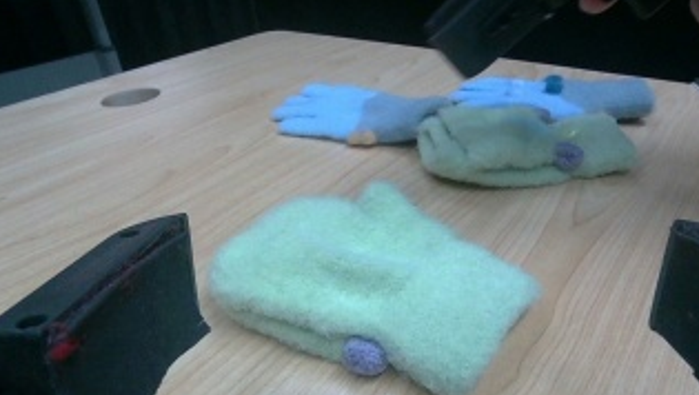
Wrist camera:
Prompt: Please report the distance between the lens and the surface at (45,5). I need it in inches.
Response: 59.9 inches.

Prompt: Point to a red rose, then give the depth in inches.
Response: No red rose in this image.

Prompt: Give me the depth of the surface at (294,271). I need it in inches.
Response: 6.8 inches.

